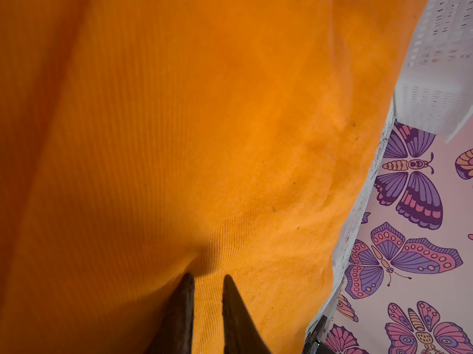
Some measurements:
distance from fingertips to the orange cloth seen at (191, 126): 72mm
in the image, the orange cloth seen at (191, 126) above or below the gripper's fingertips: above
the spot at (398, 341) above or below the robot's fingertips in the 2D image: below
